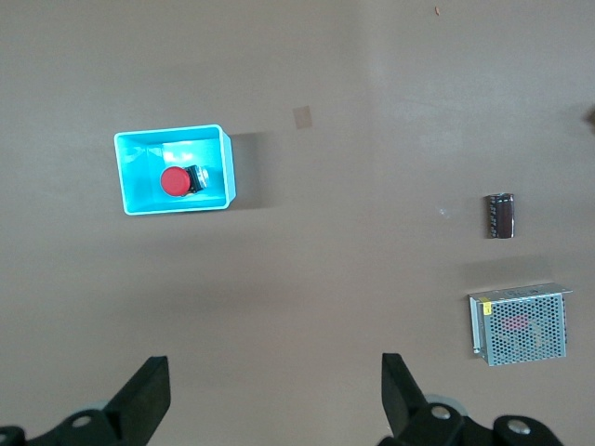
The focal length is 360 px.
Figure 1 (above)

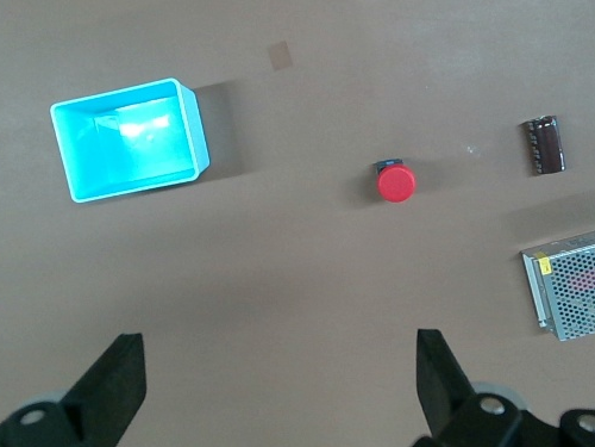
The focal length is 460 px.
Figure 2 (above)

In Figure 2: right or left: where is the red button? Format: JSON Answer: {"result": "right"}
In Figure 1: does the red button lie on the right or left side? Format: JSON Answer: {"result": "left"}
